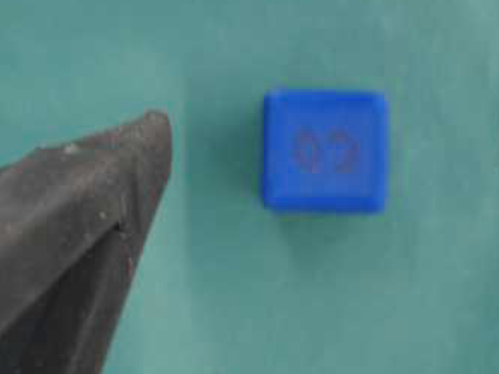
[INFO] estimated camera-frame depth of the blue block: 0.300 m
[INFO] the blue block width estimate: 0.039 m
